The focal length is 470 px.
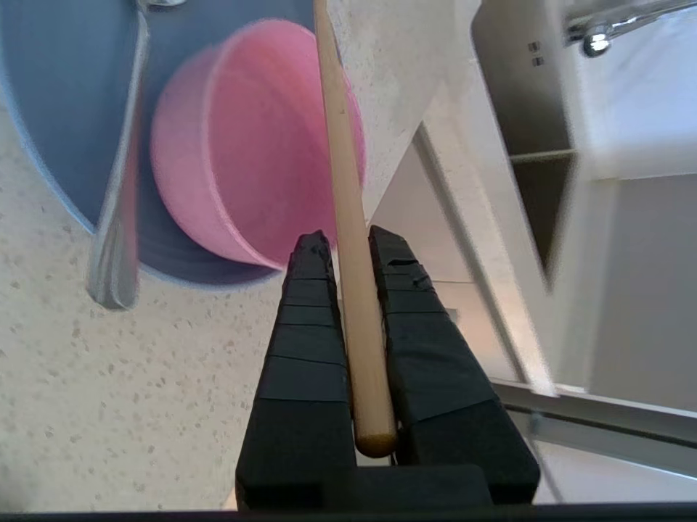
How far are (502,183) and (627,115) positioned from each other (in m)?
0.524

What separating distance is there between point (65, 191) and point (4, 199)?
30 millimetres

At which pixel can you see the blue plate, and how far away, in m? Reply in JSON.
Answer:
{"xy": [59, 109], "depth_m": 0.171}

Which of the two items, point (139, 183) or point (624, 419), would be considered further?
point (624, 419)

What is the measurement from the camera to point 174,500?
0.232 metres

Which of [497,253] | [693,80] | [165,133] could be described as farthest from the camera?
[693,80]

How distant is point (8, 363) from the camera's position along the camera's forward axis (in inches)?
6.69

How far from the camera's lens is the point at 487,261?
0.657m

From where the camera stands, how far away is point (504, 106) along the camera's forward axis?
39.16 inches

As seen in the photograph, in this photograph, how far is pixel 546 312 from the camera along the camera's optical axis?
0.779 meters

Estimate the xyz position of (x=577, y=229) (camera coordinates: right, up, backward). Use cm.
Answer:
(43.0, 5.9, -93.5)

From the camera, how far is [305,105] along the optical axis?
0.788 ft

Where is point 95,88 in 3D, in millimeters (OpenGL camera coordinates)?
(-106, 72, -188)

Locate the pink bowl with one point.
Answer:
[255, 145]

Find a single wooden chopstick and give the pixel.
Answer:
(348,238)

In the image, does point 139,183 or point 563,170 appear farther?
point 563,170

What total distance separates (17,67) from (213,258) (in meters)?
0.108

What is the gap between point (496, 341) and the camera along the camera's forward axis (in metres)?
0.836

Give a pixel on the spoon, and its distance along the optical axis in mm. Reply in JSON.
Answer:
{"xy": [117, 238], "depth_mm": 174}

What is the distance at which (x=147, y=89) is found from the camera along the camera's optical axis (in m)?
0.206

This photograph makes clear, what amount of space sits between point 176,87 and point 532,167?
976 millimetres
